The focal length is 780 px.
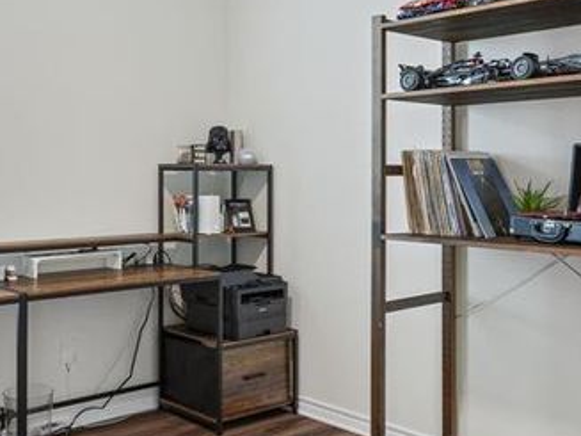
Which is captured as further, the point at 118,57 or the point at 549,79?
the point at 118,57

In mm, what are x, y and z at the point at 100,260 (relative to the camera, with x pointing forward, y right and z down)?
(3648, -915, 201)

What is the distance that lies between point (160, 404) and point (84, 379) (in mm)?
465

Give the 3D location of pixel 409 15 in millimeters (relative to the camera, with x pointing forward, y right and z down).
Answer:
(2910, 425, -750)

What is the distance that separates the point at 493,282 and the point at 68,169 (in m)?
1.97

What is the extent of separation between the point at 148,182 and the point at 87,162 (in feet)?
1.27

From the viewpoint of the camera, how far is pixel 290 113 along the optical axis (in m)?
4.04

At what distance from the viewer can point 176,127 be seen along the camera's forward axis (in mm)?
4138

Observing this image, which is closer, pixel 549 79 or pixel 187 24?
pixel 549 79

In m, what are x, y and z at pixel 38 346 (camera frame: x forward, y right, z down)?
(3.54, -1.18, 0.59)

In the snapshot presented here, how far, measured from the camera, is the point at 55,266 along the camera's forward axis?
11.3ft

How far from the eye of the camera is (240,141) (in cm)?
427

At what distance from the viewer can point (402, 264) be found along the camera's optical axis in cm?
357

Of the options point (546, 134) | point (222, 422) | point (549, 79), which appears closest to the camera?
point (549, 79)

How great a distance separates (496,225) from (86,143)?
1.94 metres

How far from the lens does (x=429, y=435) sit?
3.54 m

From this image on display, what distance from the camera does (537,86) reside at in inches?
103

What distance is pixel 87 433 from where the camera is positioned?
365 centimetres

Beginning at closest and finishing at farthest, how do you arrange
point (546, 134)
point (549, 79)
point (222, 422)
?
point (549, 79), point (546, 134), point (222, 422)

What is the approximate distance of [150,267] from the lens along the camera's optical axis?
3.93 metres

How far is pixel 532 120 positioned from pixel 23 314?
82.4 inches

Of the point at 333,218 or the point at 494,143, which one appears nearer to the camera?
the point at 494,143

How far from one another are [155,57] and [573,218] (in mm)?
2252
